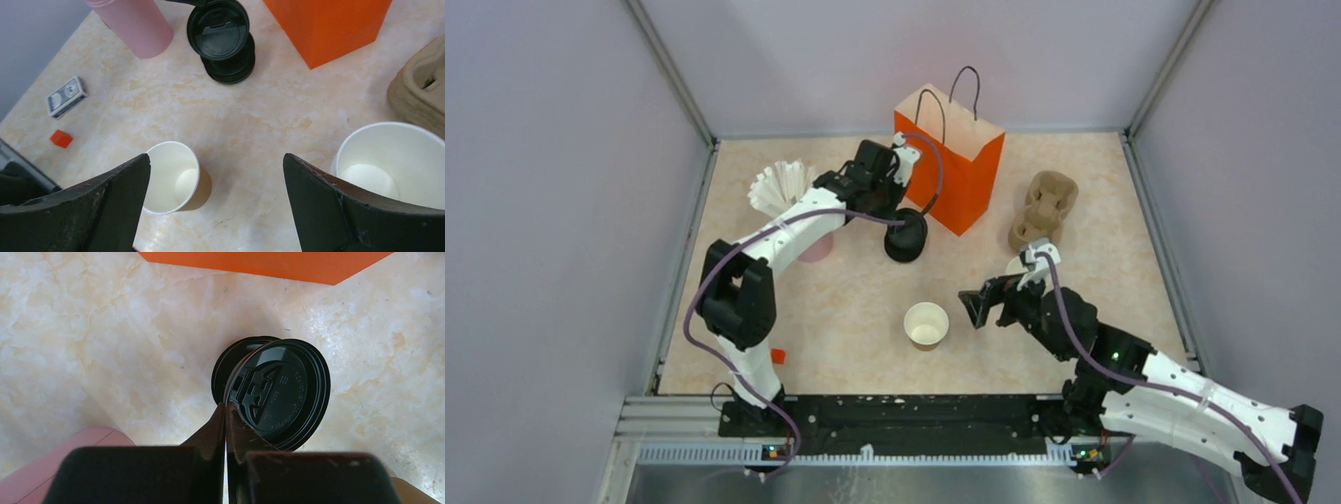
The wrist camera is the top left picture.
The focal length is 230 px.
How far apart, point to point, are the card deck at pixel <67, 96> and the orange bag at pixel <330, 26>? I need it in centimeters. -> 53.4
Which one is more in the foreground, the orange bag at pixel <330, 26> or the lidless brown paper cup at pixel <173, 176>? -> orange bag
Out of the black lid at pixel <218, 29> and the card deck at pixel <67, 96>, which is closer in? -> black lid
